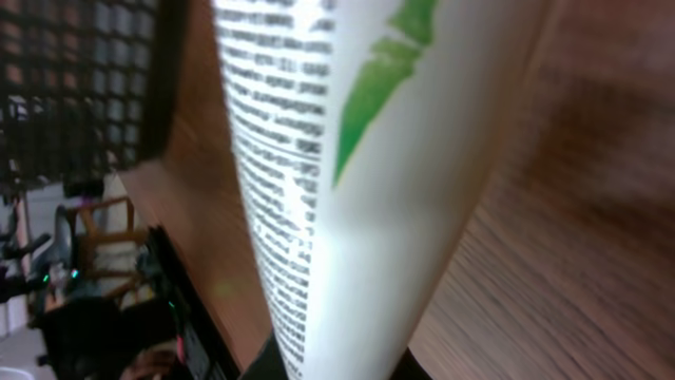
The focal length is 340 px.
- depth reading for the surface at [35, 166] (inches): 15.7
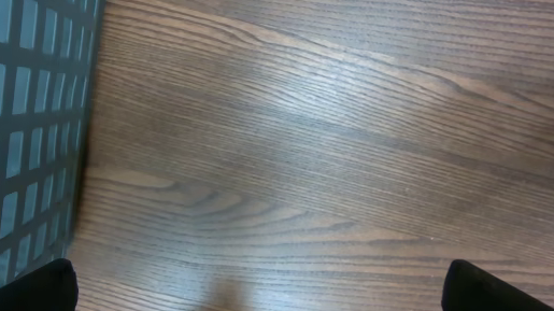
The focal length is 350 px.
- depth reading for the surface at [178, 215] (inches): 13.7
